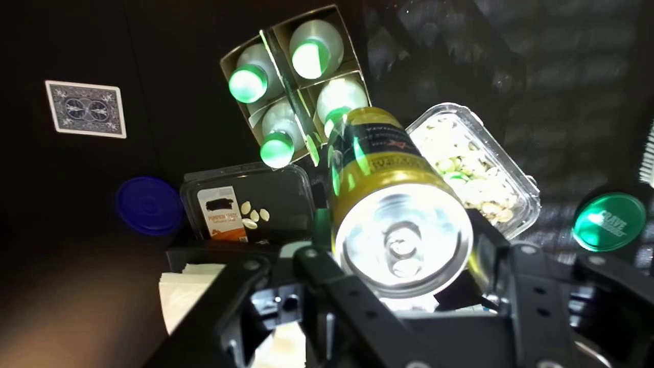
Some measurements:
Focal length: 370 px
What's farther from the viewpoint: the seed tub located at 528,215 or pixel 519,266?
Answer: seed tub located at 528,215
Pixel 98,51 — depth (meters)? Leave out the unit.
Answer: 0.438
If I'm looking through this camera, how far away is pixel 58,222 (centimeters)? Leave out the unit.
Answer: 54.3
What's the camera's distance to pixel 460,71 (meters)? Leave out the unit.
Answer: 0.429
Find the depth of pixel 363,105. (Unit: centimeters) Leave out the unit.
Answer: 34.3
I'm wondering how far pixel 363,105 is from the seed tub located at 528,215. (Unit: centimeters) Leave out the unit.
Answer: 23.2
